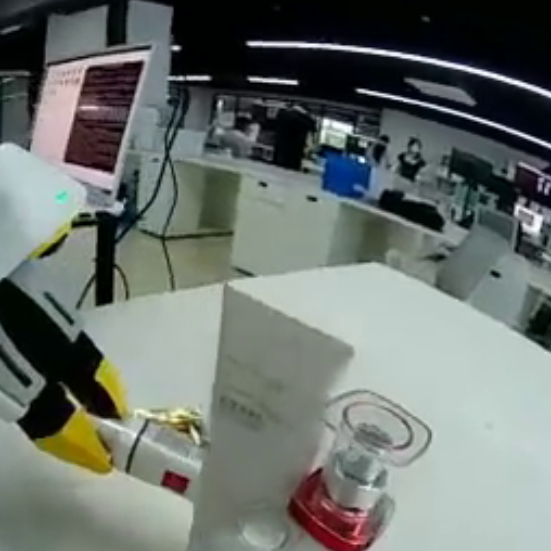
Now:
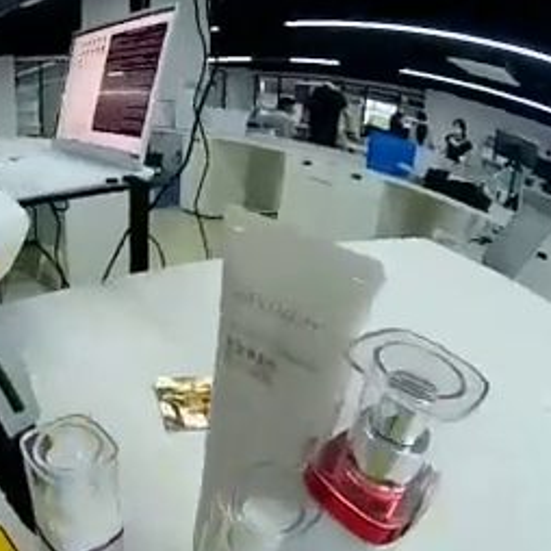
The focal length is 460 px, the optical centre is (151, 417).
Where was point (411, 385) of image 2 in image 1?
[372, 436]
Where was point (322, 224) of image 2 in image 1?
[276, 248]
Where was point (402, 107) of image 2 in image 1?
[358, 126]
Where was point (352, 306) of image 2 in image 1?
[326, 375]
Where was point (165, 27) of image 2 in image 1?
[142, 65]
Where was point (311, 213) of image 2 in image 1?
[266, 237]
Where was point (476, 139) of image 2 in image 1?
[430, 158]
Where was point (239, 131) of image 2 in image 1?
[196, 151]
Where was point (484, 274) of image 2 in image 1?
[439, 300]
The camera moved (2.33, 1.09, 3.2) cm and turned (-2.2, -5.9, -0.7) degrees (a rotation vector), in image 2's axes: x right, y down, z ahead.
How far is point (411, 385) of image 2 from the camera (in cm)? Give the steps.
Match in image 1: (372, 436)
Lens distortion: too large to triangulate
Depth by eye ~ 10.4 cm
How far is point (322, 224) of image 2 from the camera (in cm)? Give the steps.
Match in image 1: (276, 248)
Lens distortion: too large to triangulate
Depth by eye ~ 246.5 cm
